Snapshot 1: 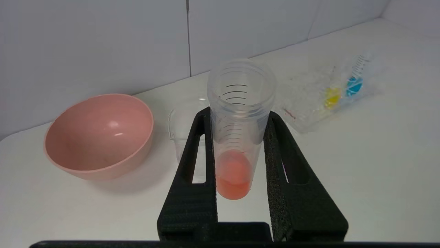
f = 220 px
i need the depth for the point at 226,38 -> That's 50.9 centimetres.
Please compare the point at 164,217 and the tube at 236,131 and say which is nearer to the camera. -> Going with the point at 164,217.
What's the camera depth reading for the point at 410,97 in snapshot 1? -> The camera is 51.8 centimetres from the point at 410,97 in snapshot 1.
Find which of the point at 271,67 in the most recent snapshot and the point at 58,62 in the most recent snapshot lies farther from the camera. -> The point at 271,67 in the most recent snapshot sits farther back.
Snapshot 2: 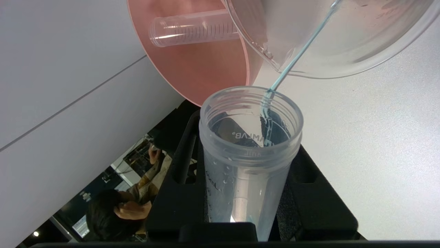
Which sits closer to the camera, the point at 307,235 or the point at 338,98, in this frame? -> Closer: the point at 307,235
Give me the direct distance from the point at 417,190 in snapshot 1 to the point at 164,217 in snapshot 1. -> It's about 46.2 centimetres.
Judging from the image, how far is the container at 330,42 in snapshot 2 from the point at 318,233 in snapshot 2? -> roughly 18.1 centimetres
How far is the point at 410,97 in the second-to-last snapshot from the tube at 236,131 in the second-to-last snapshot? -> It's about 60.8 centimetres.
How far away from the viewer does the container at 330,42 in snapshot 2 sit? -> Looks like 19.5 centimetres.
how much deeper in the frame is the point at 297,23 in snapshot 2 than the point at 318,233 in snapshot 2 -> Around 14.2 centimetres deeper.
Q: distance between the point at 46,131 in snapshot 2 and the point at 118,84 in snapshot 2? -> Somewhere around 13.6 centimetres.
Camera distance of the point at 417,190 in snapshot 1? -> About 36.3 centimetres from the camera.
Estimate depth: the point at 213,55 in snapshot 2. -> The camera is 27.1 centimetres from the point at 213,55 in snapshot 2.
